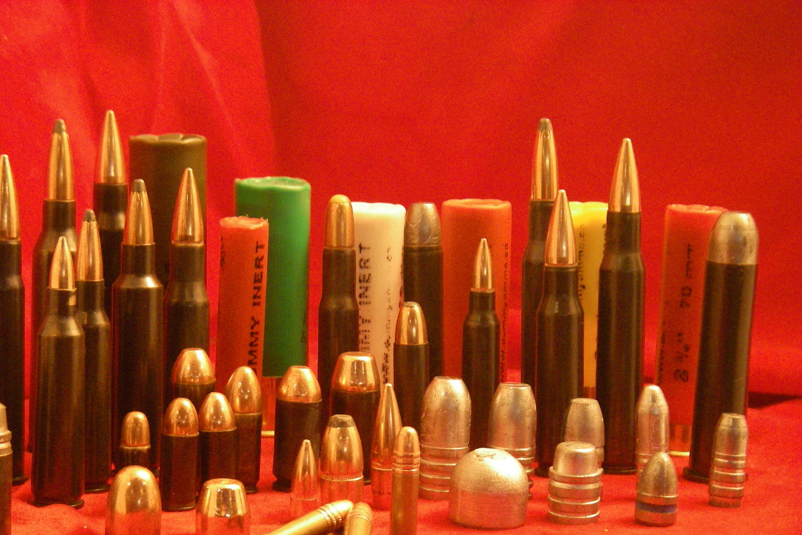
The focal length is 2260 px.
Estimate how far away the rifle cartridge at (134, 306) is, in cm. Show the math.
Edges: (150, 211), (150, 468)
Actual size ≈ 6.2 cm
Apparent size = 468 − 211 = 257 px
Depth = focal length × actual size ÷ apparent size = 2260 × 6.2 ÷ 257 = 54.5 cm
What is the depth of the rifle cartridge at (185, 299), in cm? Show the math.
Edges: (190, 169), (166, 402)
Actual size ≈ 6.1 cm
Apparent size = √((190 − 166)² + (402 − 169)²) = 234 px
Depth = focal length × actual size ÷ apparent size = 2260 × 6.1 ÷ 234 = 58.9 cm
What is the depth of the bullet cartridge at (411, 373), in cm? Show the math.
Edges: (411, 301), (411, 426)
Actual size ≈ 3.0 cm
Apparent size = 426 − 301 = 125 px
Depth = focal length × actual size ÷ apparent size = 2260 × 3.0 ÷ 125 = 54.2 cm
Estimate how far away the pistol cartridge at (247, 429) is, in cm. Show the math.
Edges: (239, 366), (257, 491)
Actual size ≈ 3.0 cm
Apparent size = √((257 − 239)² + (491 − 366)²) = 126 px
Depth = focal length × actual size ÷ apparent size = 2260 × 3.0 ÷ 126 = 53.8 cm
